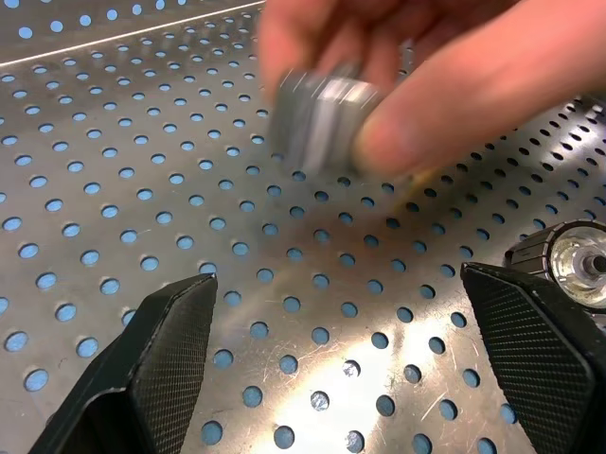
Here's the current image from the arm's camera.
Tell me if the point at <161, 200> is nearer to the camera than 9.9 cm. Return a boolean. False
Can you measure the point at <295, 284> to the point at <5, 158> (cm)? Looks like 16.2 cm.
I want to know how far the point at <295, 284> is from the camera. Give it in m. Roughly 0.169 m.
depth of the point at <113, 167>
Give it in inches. The point at <113, 167> sits about 7.6 in away.
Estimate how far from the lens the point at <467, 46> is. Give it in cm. 7.4 cm, roughly.
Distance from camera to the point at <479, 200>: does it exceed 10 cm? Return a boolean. True
